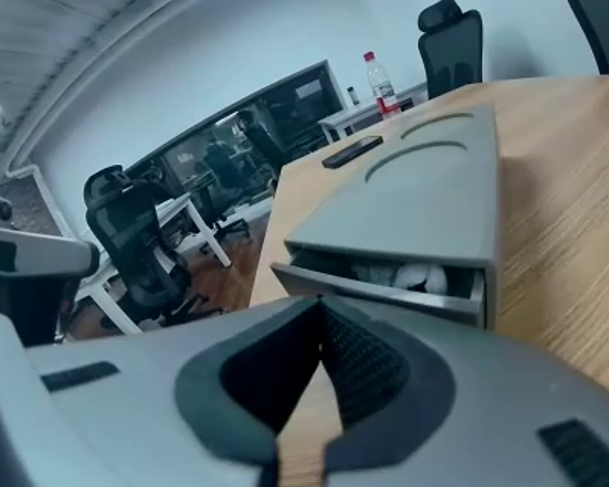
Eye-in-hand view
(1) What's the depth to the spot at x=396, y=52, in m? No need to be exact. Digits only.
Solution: 1.76
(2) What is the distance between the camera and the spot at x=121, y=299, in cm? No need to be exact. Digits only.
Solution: 115
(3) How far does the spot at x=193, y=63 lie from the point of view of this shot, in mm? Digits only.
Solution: 1951
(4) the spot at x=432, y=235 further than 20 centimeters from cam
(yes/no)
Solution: no
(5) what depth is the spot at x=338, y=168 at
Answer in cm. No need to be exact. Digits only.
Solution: 48
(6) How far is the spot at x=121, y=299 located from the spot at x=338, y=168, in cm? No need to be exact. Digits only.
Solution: 139
